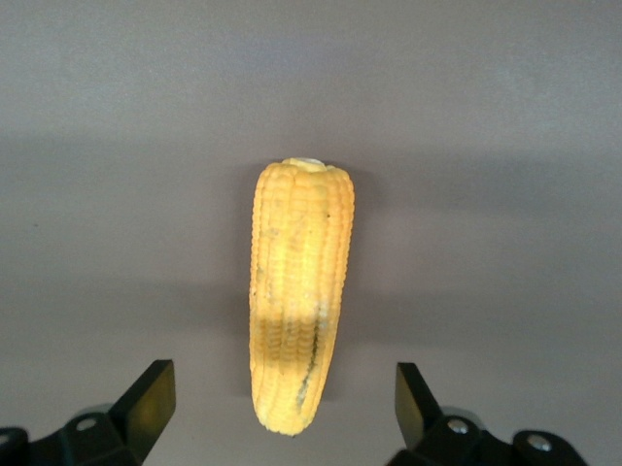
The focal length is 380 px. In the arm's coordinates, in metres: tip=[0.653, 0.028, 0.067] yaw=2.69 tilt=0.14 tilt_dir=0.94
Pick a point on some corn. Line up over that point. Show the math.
Corn: at (303, 208)
Going straight down, the gripper lands at: (292, 341)
Offset right in the image ≈ 0.007 m
Offset up in the image ≈ 0.068 m
Image right, in the arm's axes = (cos(yaw), sin(yaw)) = (cos(2.69), sin(2.69)) = (-0.900, 0.436)
Image up, in the arm's axes = (-sin(yaw), cos(yaw)) = (-0.436, -0.900)
Move = offset right * image right + offset up * image up = 0.007 * (-0.900, 0.436) + 0.068 * (-0.436, -0.900) = (-0.036, -0.058) m
Target = tip + move = (0.653, 0.028) + (-0.036, -0.058) = (0.617, -0.030) m
Length of the move = sqrt((-0.036)^2 + (-0.058)^2) = 0.068 m
Lined up before moving (within 0.02 m)? 0.068 >= 0.02, so no
